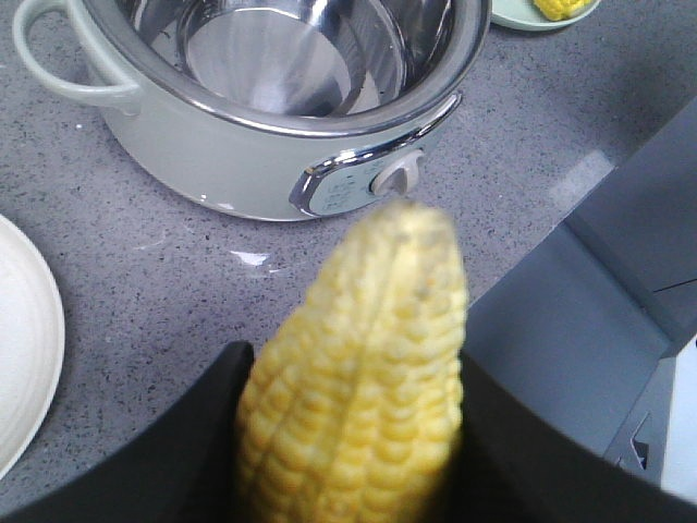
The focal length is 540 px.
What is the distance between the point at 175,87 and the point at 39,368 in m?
0.179

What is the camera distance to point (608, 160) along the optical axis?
0.490 metres

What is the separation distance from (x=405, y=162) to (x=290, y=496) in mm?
265

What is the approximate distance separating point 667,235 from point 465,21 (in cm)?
112.5

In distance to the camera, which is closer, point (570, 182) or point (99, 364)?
point (99, 364)

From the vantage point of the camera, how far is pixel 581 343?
1.423 metres

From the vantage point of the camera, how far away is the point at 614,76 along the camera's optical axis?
0.527 m

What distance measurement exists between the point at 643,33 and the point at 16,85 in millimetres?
577

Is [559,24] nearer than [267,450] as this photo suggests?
No

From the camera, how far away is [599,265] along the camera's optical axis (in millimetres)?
1483

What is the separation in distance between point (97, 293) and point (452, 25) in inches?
10.95

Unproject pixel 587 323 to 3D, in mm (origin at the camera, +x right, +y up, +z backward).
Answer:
(676, -236, -1447)

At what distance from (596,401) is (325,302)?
4.953ft

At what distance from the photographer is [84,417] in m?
0.320

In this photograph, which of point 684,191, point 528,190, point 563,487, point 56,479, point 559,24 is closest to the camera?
point 563,487

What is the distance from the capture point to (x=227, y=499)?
0.207 feet

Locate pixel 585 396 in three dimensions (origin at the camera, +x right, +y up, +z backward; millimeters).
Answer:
(636, -409, -1374)

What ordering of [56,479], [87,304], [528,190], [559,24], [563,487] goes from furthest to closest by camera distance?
1. [559,24]
2. [528,190]
3. [87,304]
4. [56,479]
5. [563,487]

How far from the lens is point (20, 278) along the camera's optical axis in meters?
0.324

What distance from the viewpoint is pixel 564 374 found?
1382mm

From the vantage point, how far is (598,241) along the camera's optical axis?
1413mm

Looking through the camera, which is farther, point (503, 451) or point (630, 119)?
point (630, 119)

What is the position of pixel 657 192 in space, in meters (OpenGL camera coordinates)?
(0.696, 0.091, -1.171)
